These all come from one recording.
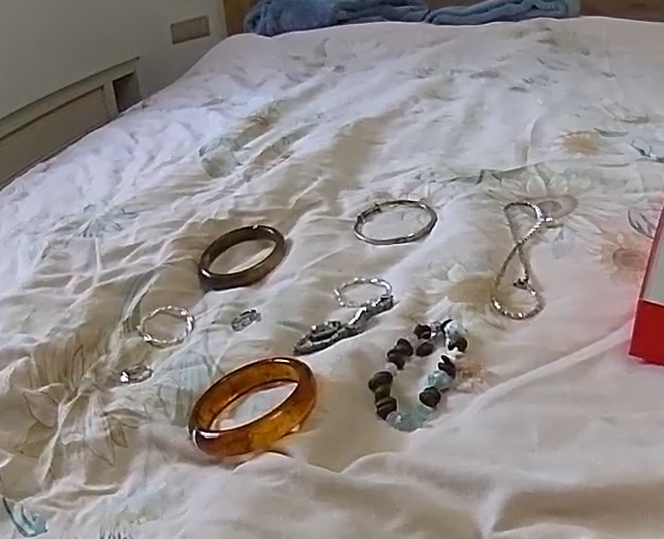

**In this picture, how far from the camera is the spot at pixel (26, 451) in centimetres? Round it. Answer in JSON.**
{"value_cm": 32}

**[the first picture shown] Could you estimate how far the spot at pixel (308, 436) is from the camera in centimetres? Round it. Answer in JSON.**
{"value_cm": 28}

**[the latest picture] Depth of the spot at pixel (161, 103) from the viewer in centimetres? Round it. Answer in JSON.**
{"value_cm": 140}

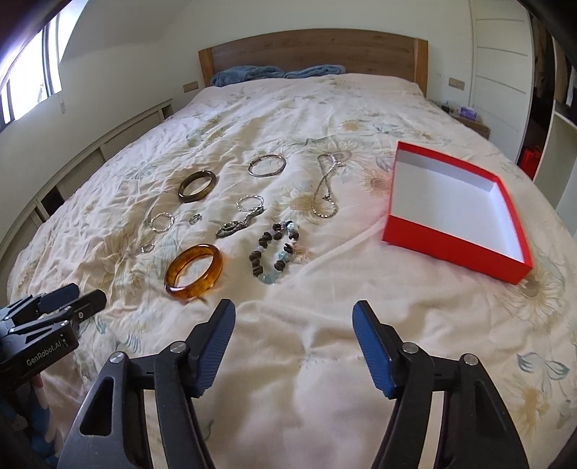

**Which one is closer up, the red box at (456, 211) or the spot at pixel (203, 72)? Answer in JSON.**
{"value": "red box at (456, 211)"}

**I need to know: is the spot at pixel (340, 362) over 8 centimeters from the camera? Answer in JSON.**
{"value": true}

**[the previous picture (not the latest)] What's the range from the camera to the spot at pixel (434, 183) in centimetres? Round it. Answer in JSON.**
{"value_cm": 55}

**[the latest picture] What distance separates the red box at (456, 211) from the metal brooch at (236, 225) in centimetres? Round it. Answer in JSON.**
{"value_cm": 31}

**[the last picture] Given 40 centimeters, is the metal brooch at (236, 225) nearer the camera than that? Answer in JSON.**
{"value": true}

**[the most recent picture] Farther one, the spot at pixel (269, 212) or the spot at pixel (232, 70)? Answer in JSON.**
{"value": "spot at pixel (232, 70)"}

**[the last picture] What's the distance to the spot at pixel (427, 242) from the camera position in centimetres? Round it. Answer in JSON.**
{"value_cm": 20}

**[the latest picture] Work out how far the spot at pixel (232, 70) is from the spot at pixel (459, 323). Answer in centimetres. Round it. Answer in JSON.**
{"value_cm": 170}

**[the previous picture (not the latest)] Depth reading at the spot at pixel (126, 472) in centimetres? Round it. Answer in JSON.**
{"value_cm": 30}

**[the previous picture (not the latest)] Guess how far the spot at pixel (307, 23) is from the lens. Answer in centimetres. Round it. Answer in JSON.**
{"value_cm": 156}

